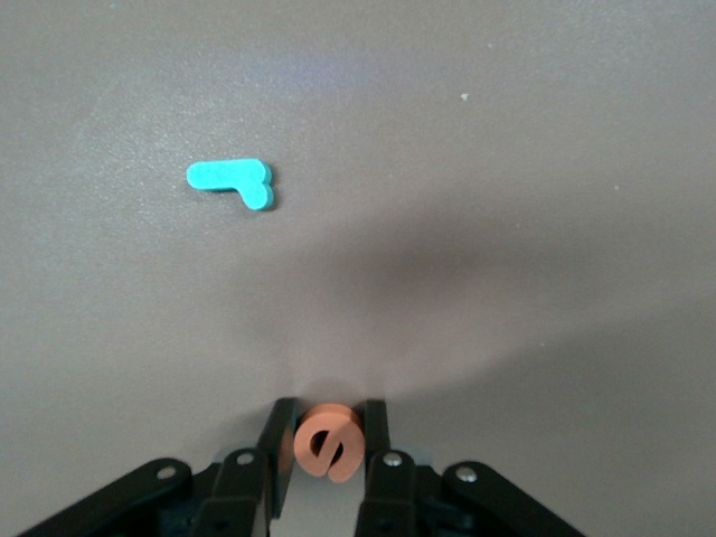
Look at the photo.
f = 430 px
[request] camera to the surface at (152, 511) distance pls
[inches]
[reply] About 3.9 in.
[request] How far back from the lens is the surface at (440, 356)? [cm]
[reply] About 15.4 cm.
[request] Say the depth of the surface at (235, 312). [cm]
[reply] About 15.2 cm.
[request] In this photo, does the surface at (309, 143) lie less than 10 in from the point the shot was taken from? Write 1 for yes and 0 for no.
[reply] 1
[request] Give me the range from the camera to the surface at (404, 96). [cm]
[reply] About 14.1 cm.
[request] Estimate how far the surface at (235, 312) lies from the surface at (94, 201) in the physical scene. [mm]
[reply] About 61 mm.
